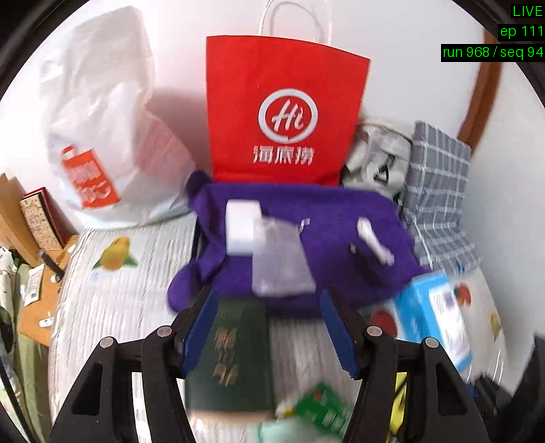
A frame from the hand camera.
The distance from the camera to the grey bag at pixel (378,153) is 34 centimetres.
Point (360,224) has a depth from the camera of 32 centimetres.
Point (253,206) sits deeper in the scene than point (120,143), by 13 centimetres.
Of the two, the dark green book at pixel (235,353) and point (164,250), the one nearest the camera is the dark green book at pixel (235,353).
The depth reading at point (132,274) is 25 centimetres.
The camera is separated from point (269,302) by 22 centimetres.
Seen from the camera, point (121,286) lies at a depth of 24 centimetres.
